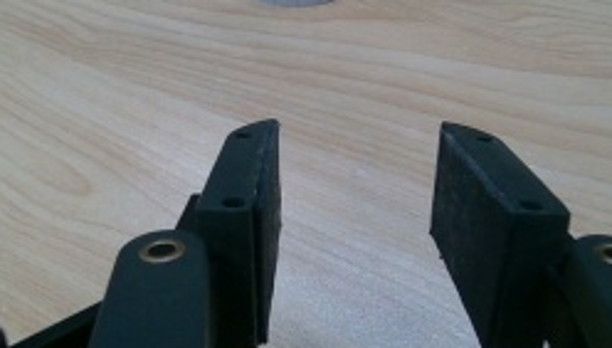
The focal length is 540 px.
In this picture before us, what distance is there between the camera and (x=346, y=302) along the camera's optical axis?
0.469 ft

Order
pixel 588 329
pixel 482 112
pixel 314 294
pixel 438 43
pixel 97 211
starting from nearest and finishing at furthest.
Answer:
1. pixel 588 329
2. pixel 314 294
3. pixel 97 211
4. pixel 482 112
5. pixel 438 43

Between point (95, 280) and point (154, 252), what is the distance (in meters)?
0.088

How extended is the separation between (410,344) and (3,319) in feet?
0.346

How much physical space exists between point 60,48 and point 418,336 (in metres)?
0.178

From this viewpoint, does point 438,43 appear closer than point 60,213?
No

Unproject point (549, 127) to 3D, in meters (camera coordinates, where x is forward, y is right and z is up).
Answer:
(0.180, 0.083, 0.016)

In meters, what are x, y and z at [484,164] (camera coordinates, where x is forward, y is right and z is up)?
(0.087, 0.029, 0.002)

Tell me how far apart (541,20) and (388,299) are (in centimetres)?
14.5

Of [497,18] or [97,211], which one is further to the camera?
[497,18]

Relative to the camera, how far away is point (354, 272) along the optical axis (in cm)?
14.8

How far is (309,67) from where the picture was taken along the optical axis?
204 millimetres

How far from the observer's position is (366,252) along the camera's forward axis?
152 mm

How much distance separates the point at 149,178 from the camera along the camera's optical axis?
0.172 m

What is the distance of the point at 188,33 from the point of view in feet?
0.723

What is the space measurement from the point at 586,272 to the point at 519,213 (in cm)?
1.1

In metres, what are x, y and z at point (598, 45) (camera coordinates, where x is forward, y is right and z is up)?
(0.208, 0.116, 0.051)

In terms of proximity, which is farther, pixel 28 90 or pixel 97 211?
pixel 28 90

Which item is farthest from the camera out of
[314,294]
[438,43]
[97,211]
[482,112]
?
[438,43]

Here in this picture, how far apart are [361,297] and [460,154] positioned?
0.065 m

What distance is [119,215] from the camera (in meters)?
0.163

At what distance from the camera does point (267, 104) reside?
192 millimetres

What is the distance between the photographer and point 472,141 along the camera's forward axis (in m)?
0.094
